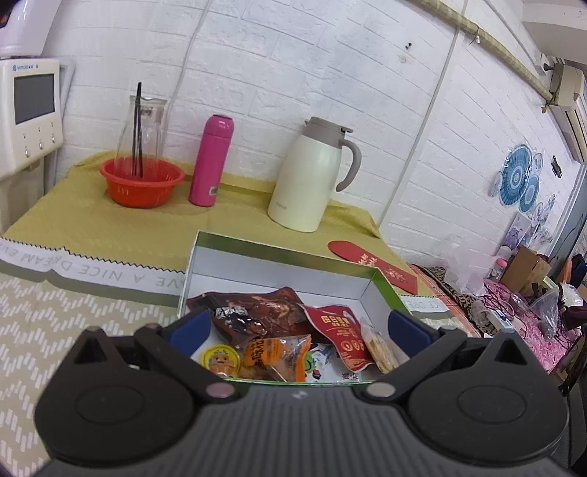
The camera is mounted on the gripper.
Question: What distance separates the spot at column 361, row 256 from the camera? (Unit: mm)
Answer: The picture puts the spot at column 361, row 256 at a depth of 609 millimetres.

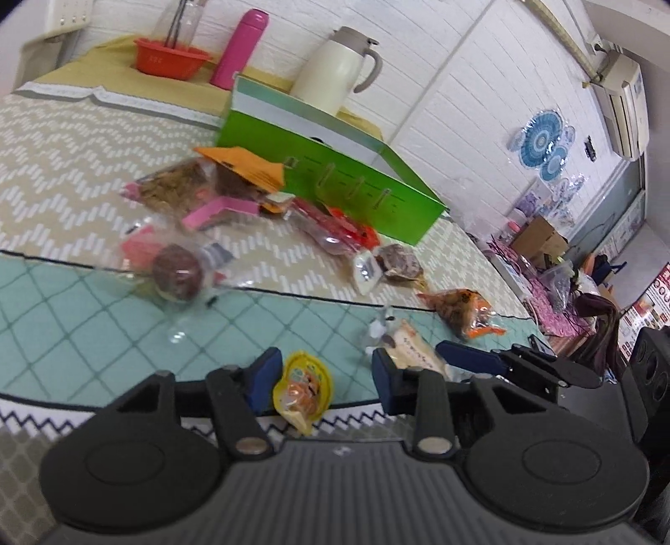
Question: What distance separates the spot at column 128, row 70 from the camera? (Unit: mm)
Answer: The picture puts the spot at column 128, row 70 at a depth of 371 millimetres.

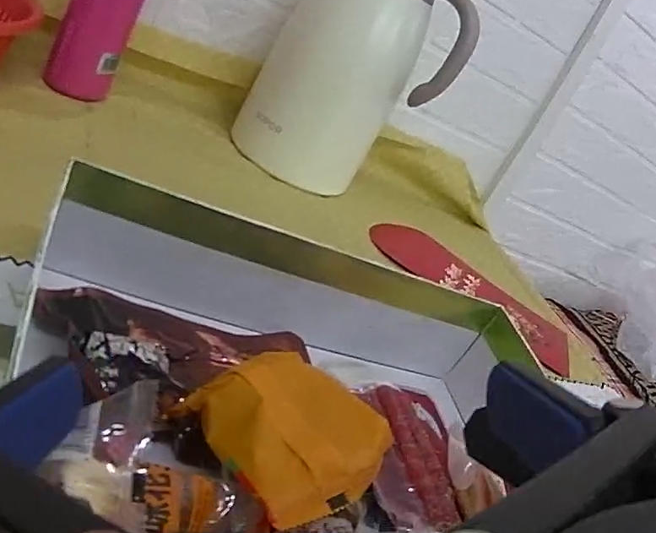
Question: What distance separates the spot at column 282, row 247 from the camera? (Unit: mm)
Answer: The picture puts the spot at column 282, row 247 at a depth of 329 millimetres.

